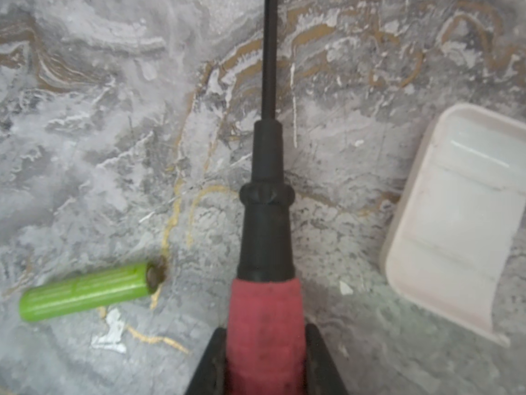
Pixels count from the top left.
Along the approach axis only, how far from the fingertips to the white cover @ (459, 221), in mm? Tell me briefly.
=> About 14 mm.
Euclidean distance, fingertips → the screwdriver @ (266, 231), in mm? Answer in a sentence.
=> Distance is 37 mm.
Report the horizontal and vertical correction that brings the gripper in line with the white cover @ (459, 221). Give it in mm. Tell me briefly.
=> Roughly 61 mm to the right and 32 mm up.
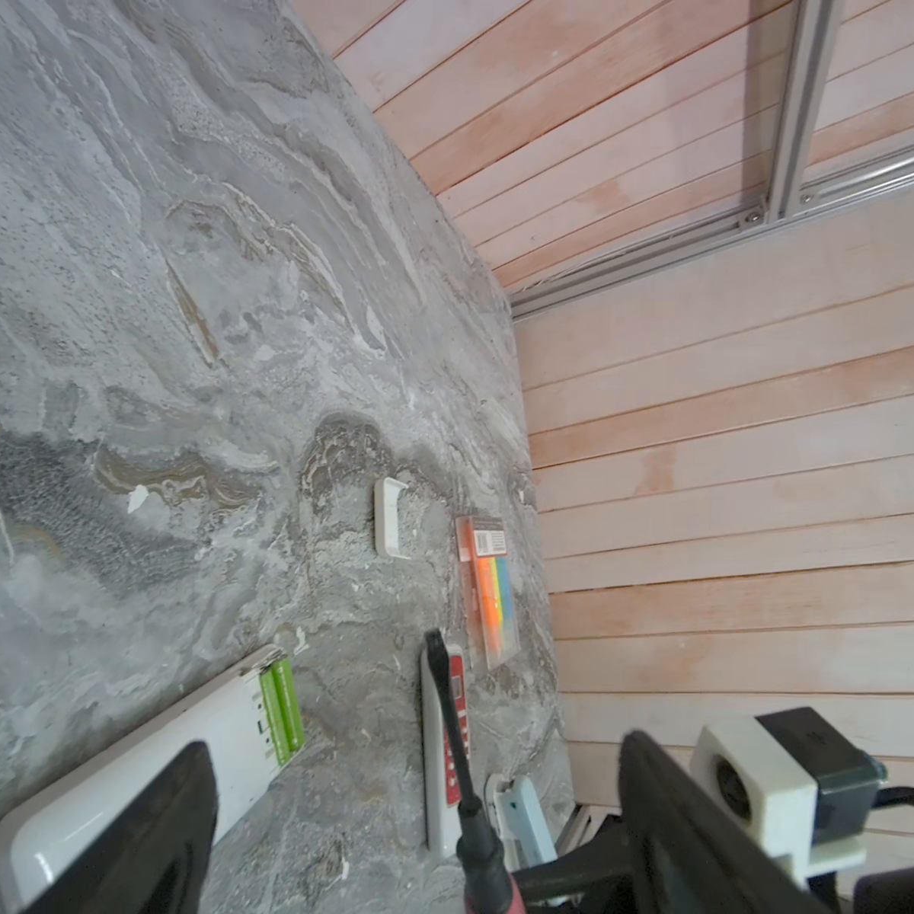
Along the approach axis only, how far from the fingertips to the loose white cover @ (387, 519), in mm? Tell me briefly.
=> About 262 mm.
